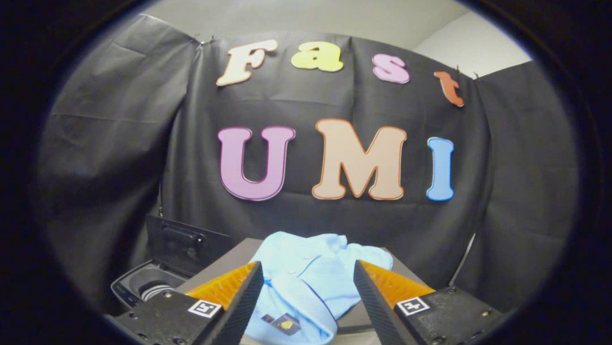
[request] Is the grey tabletop near [353, 318] located more distant from the camera compared to the light blue shirt near [308, 281]?
[reply] No
[request] When you look at this picture and think about how far things are from the camera, which would you say is nearer, the surface at [259, 205] or the surface at [296, 245]?
[reply] surface at [296, 245]
[request] Guess how far the surface at [431, 120] is from the lens. Answer in cm. Digits only.
[reply] 61.1
[request] I'm checking: the surface at [407, 271] further than 40 centimetres from the camera?
[reply] No
[request] What is the distance between the camera and the surface at [310, 87] (cm)? Digits only.
[reply] 63.5
[request] Can you tell how far the surface at [354, 102] is from the camera (cm)? Digits only.
[reply] 62.3
[request] Taking 40 centimetres as the threshold, is the surface at [239, 108] beyond it from the camera?
[reply] Yes
[request] How far is the light blue shirt near [308, 281] to the grey tabletop near [353, 318] (cm)? Digits only.
[reply] 8.3
